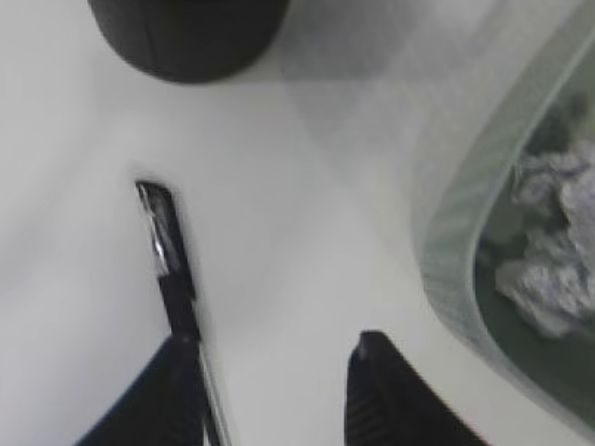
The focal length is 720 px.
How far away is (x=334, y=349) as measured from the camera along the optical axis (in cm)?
29.1

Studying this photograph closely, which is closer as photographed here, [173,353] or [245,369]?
[173,353]

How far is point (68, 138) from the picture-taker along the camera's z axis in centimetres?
28.4

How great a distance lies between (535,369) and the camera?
0.966 feet

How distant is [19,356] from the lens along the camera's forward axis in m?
0.276

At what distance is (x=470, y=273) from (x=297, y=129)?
4.59 inches

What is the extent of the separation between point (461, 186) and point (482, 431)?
11.0cm

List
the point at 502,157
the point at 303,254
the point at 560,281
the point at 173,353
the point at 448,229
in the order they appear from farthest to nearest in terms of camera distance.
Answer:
the point at 303,254, the point at 560,281, the point at 448,229, the point at 502,157, the point at 173,353

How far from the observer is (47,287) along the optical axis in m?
0.279

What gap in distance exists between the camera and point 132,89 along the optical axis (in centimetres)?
28.8

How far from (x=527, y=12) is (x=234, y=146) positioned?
139 mm

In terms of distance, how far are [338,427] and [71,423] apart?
0.103 m

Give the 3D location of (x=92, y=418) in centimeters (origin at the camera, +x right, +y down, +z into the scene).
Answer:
(-7.8, 7.5, 27.9)

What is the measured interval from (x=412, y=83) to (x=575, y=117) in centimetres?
7.0

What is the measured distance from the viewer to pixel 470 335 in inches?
8.68

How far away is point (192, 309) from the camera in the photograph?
0.281 m

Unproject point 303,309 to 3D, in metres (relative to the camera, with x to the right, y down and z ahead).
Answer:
(0.002, 0.035, 0.291)

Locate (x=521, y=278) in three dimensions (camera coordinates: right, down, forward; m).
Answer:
(0.084, 0.021, 0.275)

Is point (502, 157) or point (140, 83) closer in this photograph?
point (502, 157)

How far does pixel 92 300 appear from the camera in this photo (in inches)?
11.05

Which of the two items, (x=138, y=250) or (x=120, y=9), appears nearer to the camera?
(x=120, y=9)

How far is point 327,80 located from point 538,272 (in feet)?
0.368

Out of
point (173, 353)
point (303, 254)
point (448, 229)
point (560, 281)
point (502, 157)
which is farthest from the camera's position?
point (303, 254)
